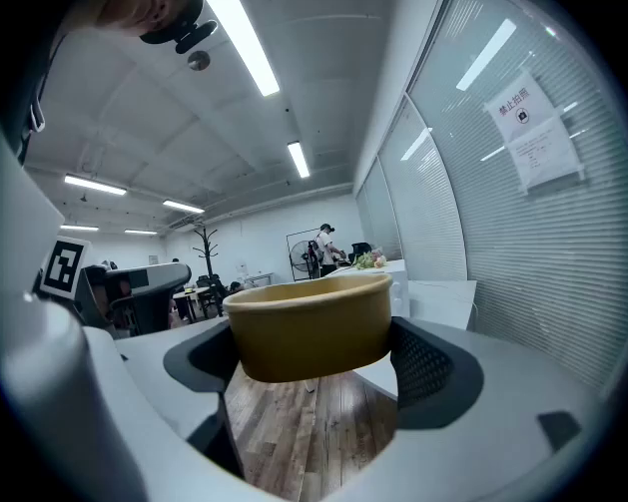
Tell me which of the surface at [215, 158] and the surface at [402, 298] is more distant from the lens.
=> The surface at [215, 158].
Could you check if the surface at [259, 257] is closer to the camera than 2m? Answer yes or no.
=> No.
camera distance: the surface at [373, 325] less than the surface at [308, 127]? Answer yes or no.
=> Yes.
